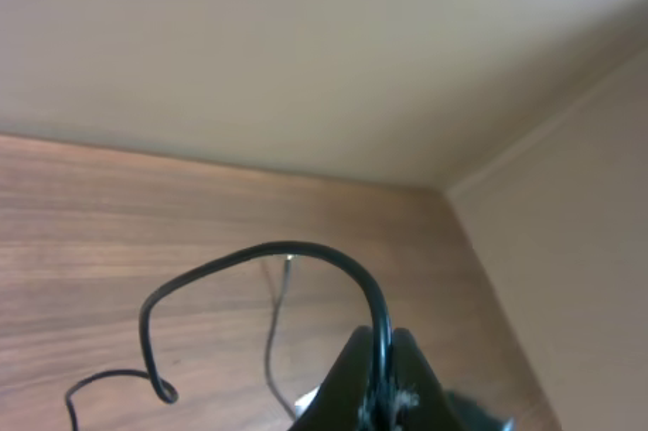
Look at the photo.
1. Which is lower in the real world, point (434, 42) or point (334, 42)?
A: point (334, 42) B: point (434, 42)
A
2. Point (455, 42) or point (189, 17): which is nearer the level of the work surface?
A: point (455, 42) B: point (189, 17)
B
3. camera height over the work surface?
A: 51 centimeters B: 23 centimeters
A
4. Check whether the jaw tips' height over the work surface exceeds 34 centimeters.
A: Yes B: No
A
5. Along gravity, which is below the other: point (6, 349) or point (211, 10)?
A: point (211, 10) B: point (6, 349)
B
